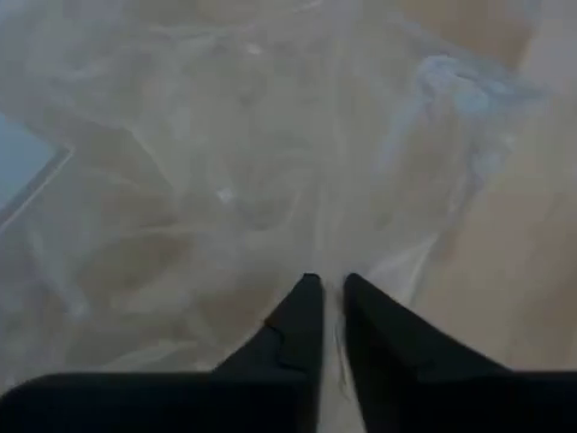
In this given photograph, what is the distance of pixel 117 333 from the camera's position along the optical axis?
0.387 ft

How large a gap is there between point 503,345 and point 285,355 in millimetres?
149

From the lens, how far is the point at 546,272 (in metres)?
0.181

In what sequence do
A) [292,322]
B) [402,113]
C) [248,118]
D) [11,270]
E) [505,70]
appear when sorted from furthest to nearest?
[505,70]
[402,113]
[248,118]
[11,270]
[292,322]

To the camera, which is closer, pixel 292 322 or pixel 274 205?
pixel 292 322

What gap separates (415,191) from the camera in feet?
0.515

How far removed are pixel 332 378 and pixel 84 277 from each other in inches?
3.56

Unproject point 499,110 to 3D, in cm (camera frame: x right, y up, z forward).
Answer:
(9.6, 4.8, 17.5)

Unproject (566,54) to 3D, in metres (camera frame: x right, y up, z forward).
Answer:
(0.140, 0.082, 0.192)

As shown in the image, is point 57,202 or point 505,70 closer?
point 57,202

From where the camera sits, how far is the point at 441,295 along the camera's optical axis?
0.159 metres

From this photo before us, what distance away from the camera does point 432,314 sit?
0.516 feet

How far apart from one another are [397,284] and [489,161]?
0.236ft

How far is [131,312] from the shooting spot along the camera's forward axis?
11.9 centimetres

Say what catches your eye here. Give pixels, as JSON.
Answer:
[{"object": "film", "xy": [331, 295]}, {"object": "clear bag", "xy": [268, 241]}]

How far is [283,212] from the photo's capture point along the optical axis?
138 millimetres

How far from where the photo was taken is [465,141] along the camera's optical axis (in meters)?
0.167

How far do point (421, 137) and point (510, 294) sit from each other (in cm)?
8.2
